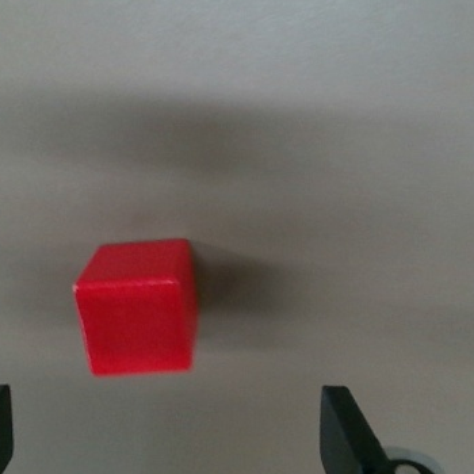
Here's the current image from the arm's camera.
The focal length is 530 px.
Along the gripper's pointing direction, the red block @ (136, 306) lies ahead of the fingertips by 0.071 meters.
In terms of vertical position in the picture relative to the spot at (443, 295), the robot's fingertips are further down.
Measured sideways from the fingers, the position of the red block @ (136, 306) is 0.019 meters left.
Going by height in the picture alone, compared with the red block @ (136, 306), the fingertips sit lower.
